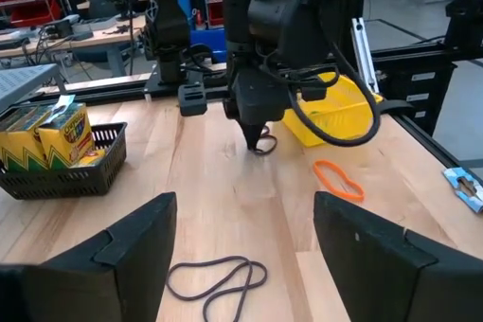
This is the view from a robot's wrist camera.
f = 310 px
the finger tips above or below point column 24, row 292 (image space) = above
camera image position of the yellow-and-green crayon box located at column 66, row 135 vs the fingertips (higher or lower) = higher
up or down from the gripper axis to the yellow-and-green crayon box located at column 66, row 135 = down
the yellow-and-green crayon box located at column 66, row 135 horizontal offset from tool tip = 191 mm to the left
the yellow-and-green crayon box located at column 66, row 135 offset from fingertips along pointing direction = 249 mm
